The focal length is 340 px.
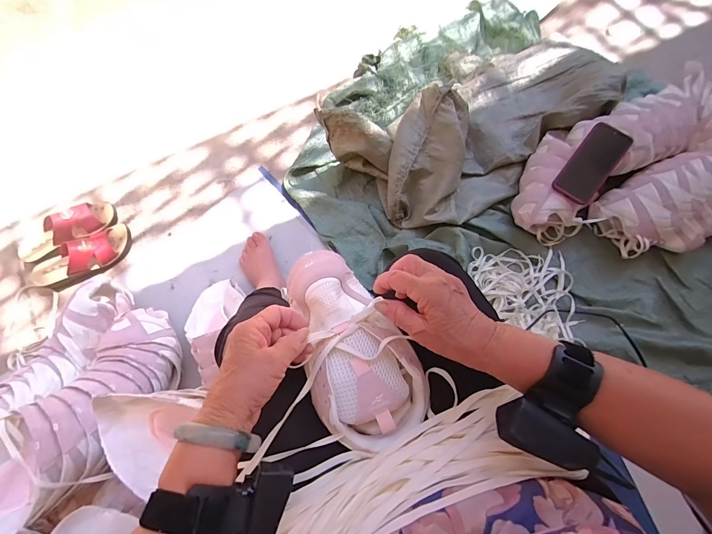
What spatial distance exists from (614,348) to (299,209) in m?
0.785

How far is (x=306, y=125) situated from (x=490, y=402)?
85.5cm

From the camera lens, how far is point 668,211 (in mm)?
734

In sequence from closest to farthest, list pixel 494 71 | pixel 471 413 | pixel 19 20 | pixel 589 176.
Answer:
pixel 471 413, pixel 589 176, pixel 494 71, pixel 19 20

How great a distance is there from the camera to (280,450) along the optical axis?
349 millimetres

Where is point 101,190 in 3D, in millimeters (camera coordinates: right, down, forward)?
(-680, -206, 906)

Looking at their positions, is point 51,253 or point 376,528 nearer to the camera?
point 376,528

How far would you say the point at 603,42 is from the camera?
3.337ft

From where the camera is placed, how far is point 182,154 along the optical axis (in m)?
0.927

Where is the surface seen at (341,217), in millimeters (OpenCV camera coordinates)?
(-37, -124, 846)

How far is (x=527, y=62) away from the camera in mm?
863

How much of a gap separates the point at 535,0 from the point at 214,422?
4.908 ft

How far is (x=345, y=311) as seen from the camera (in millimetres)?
375

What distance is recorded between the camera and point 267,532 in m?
0.260

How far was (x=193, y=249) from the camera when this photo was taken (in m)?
0.846

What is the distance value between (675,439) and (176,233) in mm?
942

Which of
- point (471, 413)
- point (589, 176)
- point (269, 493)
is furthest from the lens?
point (589, 176)

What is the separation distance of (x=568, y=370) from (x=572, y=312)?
0.581 meters

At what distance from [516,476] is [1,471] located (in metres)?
0.727

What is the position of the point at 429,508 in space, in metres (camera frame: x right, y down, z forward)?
(0.061, 0.201, 0.283)

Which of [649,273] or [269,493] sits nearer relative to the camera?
[269,493]

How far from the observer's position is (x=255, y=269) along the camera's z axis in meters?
0.779

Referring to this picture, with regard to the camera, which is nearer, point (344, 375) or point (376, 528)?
point (376, 528)
